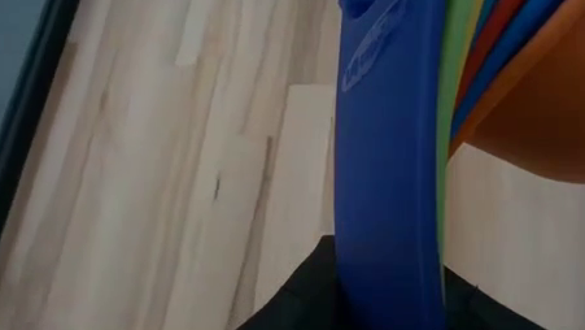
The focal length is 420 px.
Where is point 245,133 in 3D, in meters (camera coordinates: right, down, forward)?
(-0.039, -0.027, 0.374)

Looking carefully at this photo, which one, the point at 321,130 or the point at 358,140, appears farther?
the point at 321,130

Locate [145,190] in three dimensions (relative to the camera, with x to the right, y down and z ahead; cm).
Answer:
(-12.7, 2.3, 38.0)

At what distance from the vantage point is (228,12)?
0.424 metres

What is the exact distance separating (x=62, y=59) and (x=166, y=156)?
0.174m

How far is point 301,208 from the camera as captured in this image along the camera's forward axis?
0.337 metres

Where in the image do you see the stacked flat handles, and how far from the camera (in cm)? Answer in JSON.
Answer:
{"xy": [389, 250], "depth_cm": 6.6}

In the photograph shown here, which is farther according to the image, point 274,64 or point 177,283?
point 274,64

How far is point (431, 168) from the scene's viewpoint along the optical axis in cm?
5.9

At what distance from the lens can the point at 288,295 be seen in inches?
2.80

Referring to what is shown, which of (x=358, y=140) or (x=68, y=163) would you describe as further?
(x=68, y=163)

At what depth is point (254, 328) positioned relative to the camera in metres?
0.060

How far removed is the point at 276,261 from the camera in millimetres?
328

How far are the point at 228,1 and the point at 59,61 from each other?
18.6cm

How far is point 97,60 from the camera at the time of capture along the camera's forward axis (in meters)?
0.446

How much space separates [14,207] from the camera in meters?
0.411

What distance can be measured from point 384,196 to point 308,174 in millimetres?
277

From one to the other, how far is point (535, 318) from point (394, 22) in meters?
0.280
